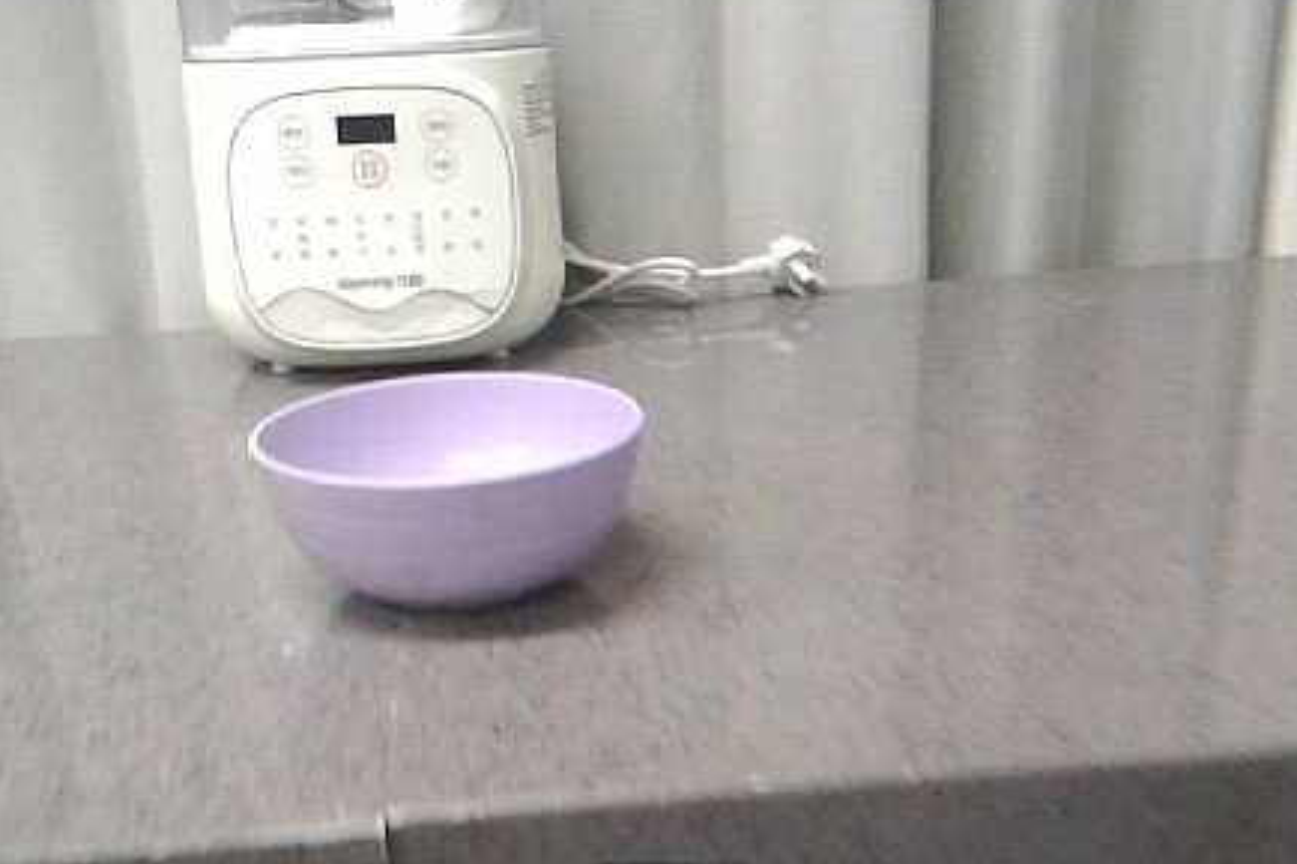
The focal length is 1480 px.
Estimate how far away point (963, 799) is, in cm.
38.4
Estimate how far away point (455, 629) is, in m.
0.48
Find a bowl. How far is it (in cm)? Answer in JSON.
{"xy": [434, 491], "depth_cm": 44.1}
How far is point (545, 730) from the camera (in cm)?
41.4
